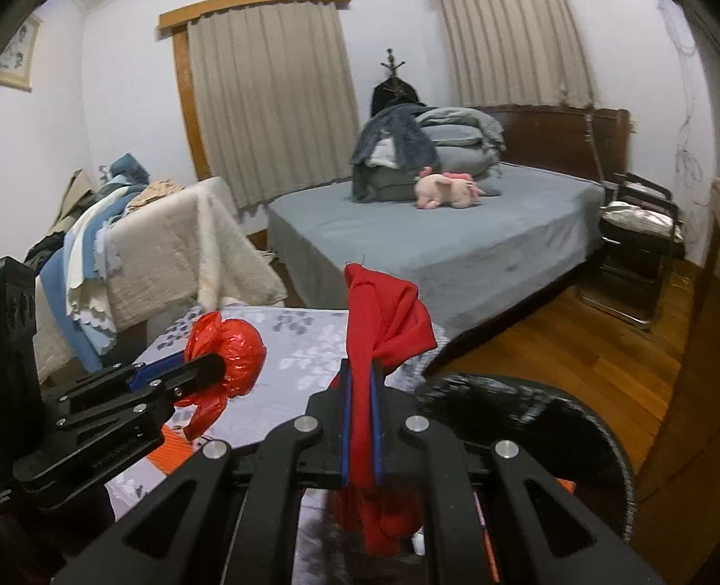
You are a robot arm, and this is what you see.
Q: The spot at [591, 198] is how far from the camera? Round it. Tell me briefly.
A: The estimated depth of the spot at [591, 198] from the camera is 1.2 m.
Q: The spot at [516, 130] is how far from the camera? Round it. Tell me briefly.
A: The estimated depth of the spot at [516, 130] from the camera is 2.0 m.
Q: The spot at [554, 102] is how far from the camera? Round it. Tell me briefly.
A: The estimated depth of the spot at [554, 102] from the camera is 1.5 m.
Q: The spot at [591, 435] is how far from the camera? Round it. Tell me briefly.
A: The estimated depth of the spot at [591, 435] from the camera is 0.2 m.
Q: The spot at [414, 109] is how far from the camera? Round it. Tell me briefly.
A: The estimated depth of the spot at [414, 109] from the camera is 1.3 m.
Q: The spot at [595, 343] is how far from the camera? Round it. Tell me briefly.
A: The estimated depth of the spot at [595, 343] from the camera is 0.9 m.
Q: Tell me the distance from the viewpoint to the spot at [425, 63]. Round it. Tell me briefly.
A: From the viewpoint of this photo, the spot at [425, 63] is 2.4 m away.
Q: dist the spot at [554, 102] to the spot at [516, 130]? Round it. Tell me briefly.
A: The estimated distance from the spot at [516, 130] to the spot at [554, 102] is 0.5 m.
